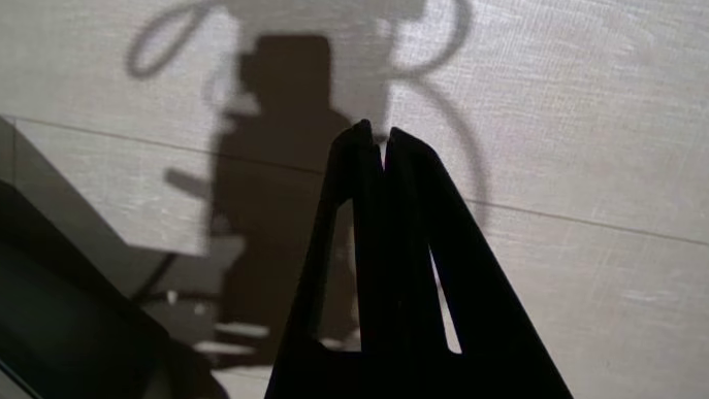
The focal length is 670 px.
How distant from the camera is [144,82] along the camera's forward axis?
0.455 meters

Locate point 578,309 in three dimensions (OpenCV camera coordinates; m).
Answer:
(0.178, 0.087, 0.541)

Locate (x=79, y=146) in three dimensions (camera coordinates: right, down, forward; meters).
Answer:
(-0.201, -0.039, 0.476)

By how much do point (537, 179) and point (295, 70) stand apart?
19.2 centimetres

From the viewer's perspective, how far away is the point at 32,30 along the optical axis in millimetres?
438

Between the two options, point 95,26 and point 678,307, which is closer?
point 95,26

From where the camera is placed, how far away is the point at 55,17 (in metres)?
0.434

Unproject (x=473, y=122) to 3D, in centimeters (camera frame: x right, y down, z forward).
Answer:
(8.2, -5.5, 47.0)

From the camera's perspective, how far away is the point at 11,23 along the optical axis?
0.436m

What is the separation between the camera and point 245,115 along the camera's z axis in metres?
0.467

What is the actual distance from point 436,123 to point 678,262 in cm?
22.3

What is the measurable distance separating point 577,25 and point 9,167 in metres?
0.417

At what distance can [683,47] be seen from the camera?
448mm

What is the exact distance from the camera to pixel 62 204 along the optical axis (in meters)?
0.497

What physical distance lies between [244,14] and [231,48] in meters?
0.025

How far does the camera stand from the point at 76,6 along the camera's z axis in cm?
43.2

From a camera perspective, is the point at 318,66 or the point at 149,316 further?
the point at 149,316

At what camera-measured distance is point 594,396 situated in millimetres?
580

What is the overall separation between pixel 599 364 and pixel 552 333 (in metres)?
0.053

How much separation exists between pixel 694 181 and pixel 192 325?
1.318 ft
